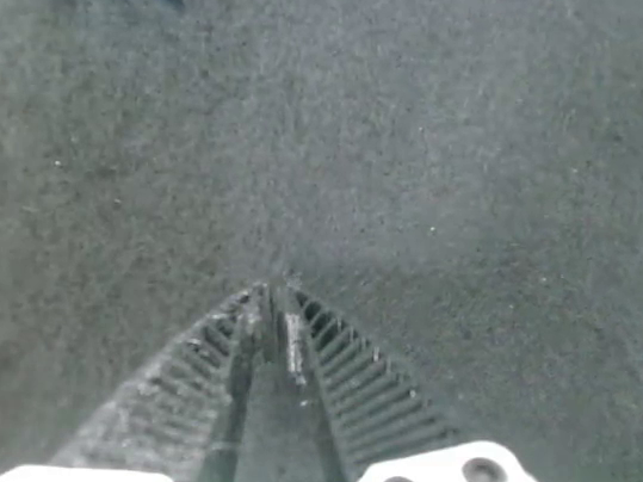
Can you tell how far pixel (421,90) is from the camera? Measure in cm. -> 13.9 centimeters or so.
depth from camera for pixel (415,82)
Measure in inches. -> Roughly 5.5 inches from the viewpoint.
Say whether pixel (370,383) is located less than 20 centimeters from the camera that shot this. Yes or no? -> Yes
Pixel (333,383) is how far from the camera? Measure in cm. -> Pixel (333,383) sits about 9.6 centimeters away.
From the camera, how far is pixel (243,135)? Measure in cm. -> The camera is 13.5 centimeters from pixel (243,135).
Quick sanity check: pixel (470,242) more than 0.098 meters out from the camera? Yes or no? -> Yes
